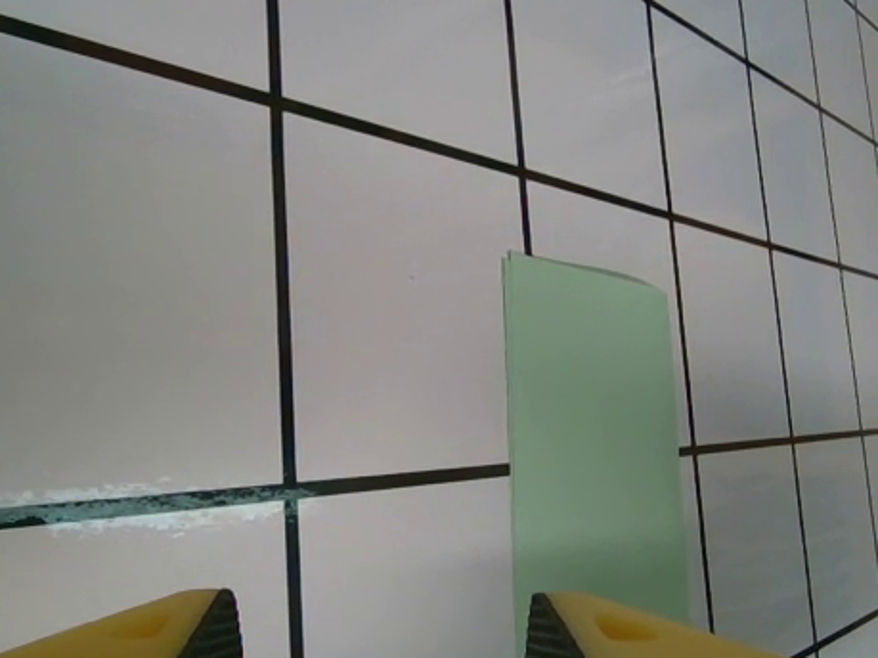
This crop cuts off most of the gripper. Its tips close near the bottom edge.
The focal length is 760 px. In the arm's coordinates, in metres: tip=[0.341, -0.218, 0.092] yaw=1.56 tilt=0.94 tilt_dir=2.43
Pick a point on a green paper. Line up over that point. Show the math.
Green paper: at (599, 526)
Going straight down, the gripper lands at: (115, 577)
Gap right in the image ≈ 0.172 m
Gap up in the image ≈ 0.007 m
Image right, in the arm's axes = (cos(yaw), sin(yaw)) = (cos(1.56), sin(1.56)) = (0.011, 1.000)
Image up, in the arm's axes = (-sin(yaw), cos(yaw)) = (-1.000, 0.011)
Move = gap right · image right + gap up · image up = 0.172 · (0.011, 1.000) + 0.007 · (-1.000, 0.011) = (-0.005, 0.172) m
Target = tip + move = (0.341, -0.218) + (-0.005, 0.172) = (0.336, -0.046) m
Distance to move = √((-0.005)² + 0.172²) = 0.172 m
Lined up before moving (within 0.02 m)? 0.172 ≥ 0.02, so no
